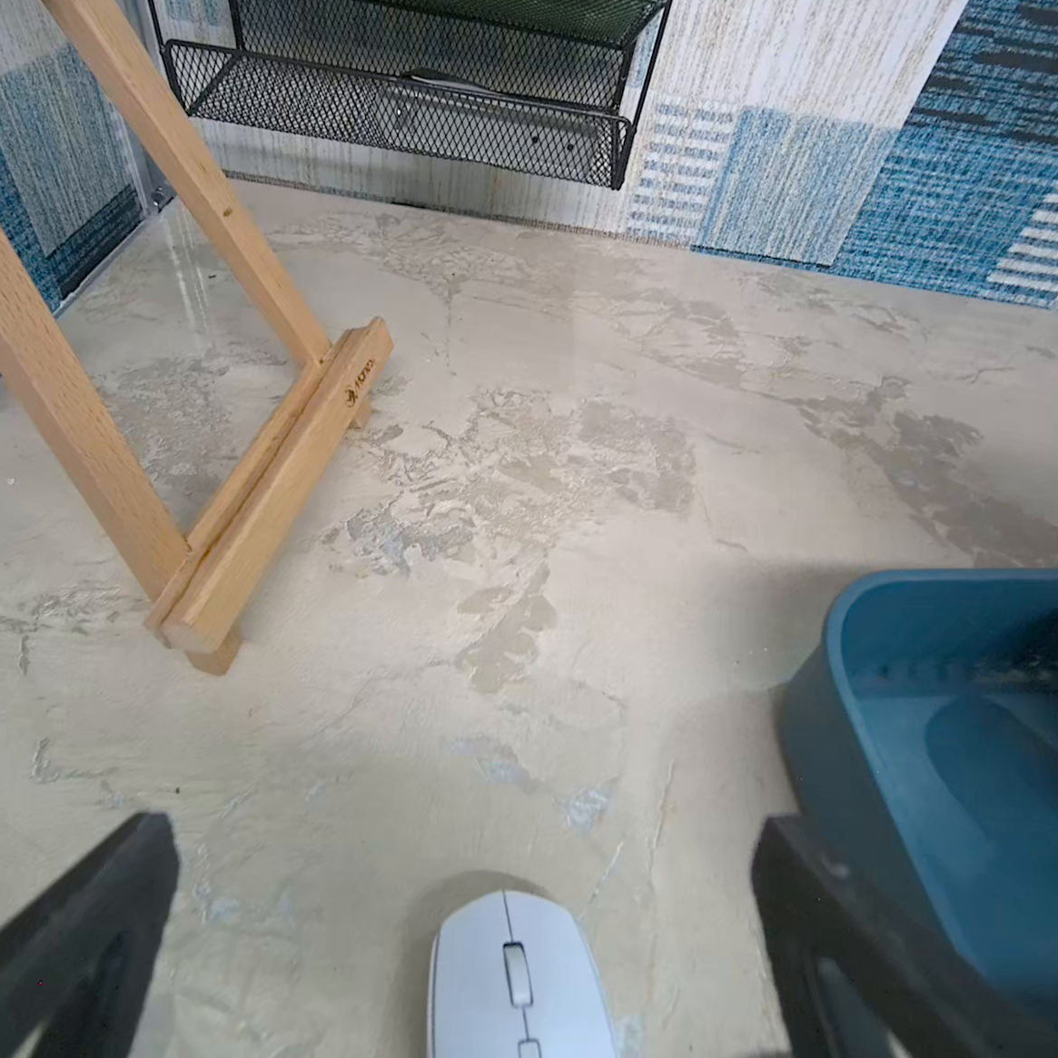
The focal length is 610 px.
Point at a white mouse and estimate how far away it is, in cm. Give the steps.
Pixel: (515, 992)
Edges: (430, 974), (598, 974)
Size in pixels = 598 - 430 = 168 px
Actual size ≈ 5.2 cm
Distance = focal length · actual size / size in pixels = 610 · 5.2 / 168 = 18.9 cm
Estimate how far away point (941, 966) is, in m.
0.064
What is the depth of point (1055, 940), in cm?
21.9
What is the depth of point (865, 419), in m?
0.409
